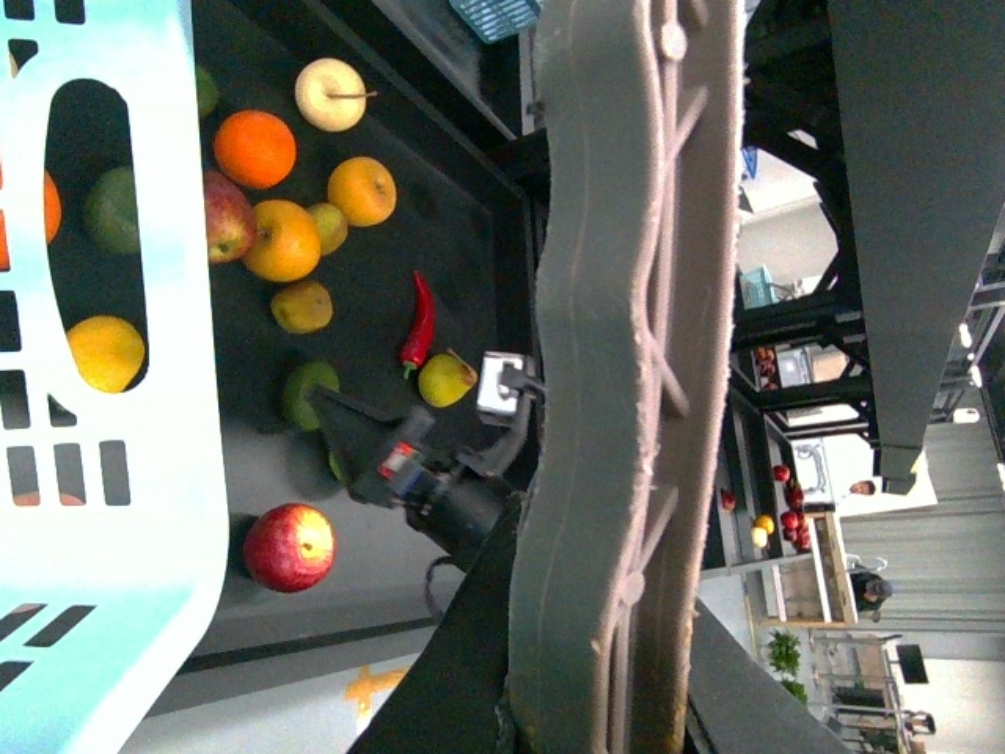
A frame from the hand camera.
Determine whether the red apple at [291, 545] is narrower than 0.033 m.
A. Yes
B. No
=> B
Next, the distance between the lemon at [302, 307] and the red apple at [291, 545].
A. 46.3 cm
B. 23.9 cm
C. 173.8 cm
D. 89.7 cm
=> B
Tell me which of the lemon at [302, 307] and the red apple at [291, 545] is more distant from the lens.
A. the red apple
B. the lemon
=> B
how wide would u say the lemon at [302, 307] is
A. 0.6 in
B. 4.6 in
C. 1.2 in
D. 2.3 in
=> D
